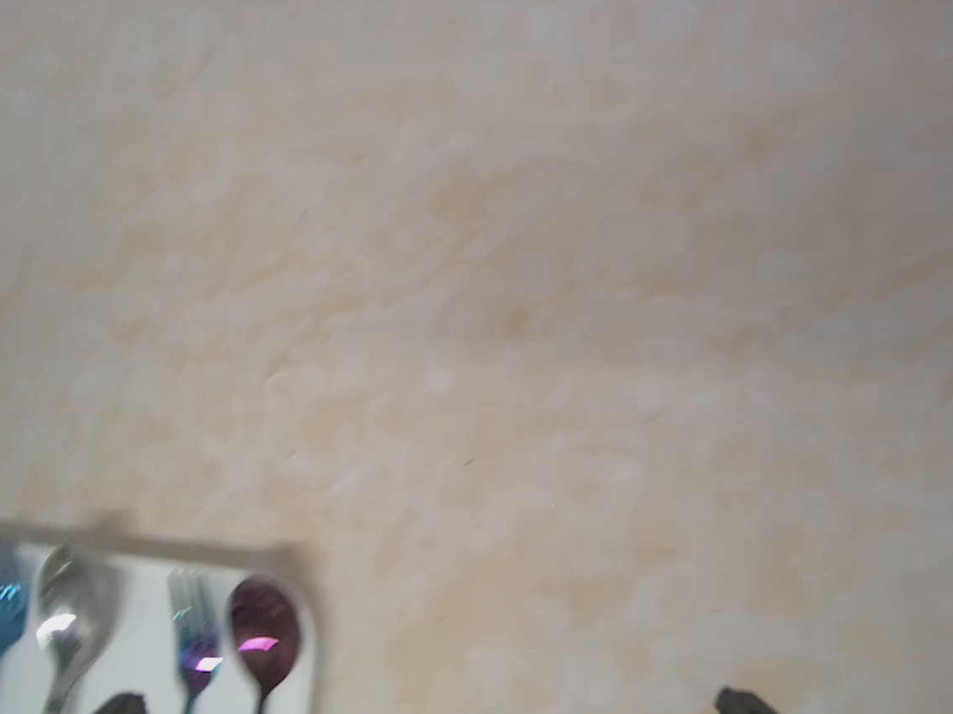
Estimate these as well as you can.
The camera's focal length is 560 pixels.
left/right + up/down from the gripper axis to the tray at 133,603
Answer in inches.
6.8 inches left / 6.1 inches down
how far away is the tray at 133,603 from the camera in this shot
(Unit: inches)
11.9 inches
